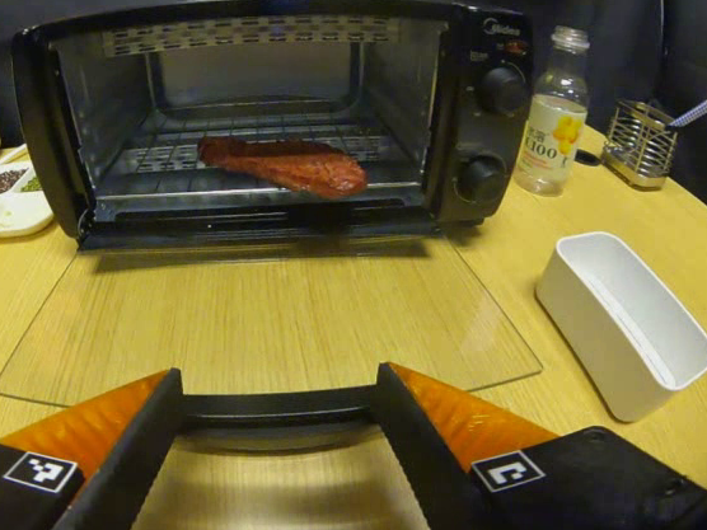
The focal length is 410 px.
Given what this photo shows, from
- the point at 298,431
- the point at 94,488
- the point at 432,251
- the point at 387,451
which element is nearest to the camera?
the point at 94,488

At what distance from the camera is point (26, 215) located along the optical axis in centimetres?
27.4

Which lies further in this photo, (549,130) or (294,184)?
(549,130)

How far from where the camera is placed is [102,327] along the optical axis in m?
0.22

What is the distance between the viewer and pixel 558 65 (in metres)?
0.31

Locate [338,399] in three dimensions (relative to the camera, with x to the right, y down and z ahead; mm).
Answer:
(-4, 65, 163)

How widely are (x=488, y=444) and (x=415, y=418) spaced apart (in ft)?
0.09

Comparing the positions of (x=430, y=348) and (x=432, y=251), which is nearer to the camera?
(x=430, y=348)

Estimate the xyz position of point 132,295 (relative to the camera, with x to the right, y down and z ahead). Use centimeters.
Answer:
(-14.4, 2.7, 24.1)

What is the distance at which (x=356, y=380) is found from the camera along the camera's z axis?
210mm

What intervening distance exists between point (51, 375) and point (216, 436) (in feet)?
0.39

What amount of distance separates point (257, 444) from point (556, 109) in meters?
0.37

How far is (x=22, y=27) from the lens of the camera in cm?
32.8

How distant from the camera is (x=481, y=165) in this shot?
260 millimetres

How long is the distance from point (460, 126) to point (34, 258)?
338 mm

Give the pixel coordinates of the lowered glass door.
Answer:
(263,319)

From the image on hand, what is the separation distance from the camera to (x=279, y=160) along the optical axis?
0.26 meters

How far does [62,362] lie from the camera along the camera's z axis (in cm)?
18.9
